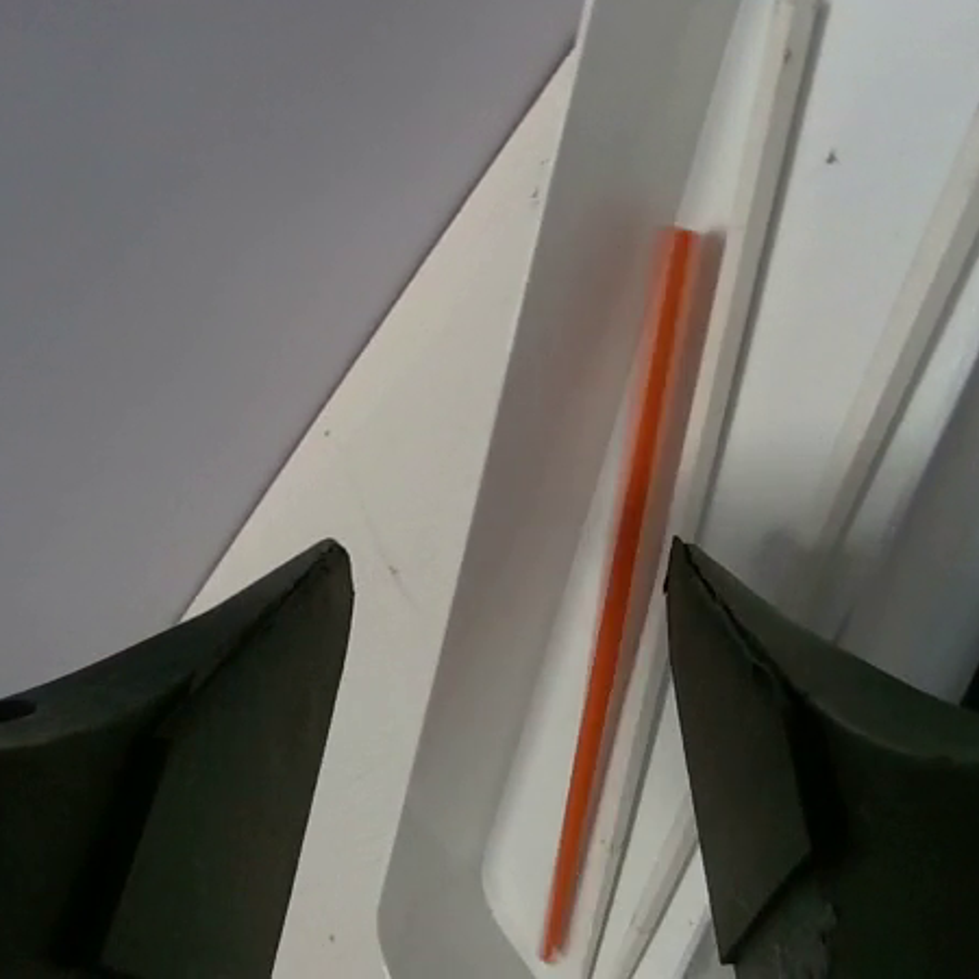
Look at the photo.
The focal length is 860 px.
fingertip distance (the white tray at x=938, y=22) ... 111 millimetres
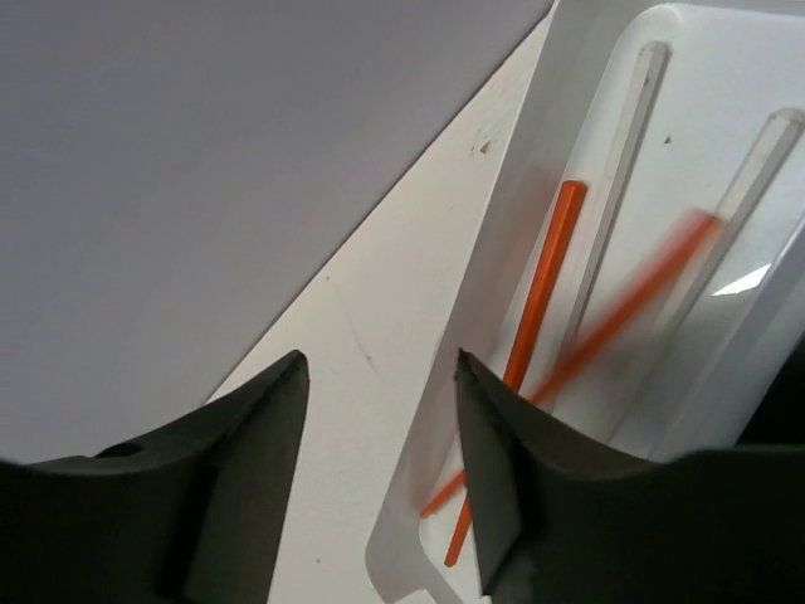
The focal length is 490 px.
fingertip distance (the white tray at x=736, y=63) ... 132 millimetres
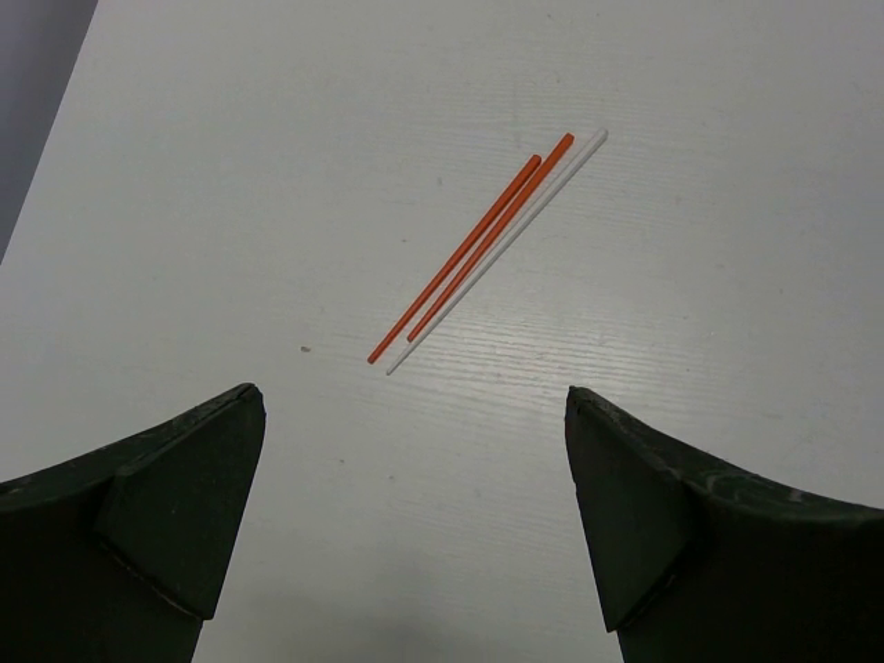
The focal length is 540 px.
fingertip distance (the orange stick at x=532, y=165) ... 284 millimetres
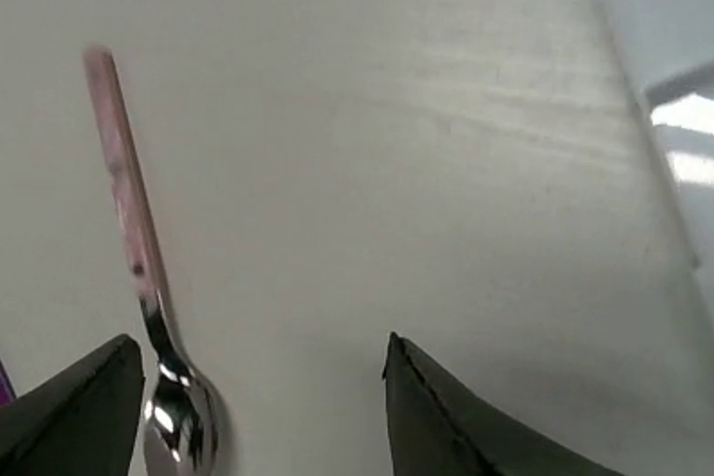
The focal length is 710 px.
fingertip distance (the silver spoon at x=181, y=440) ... 167 millimetres
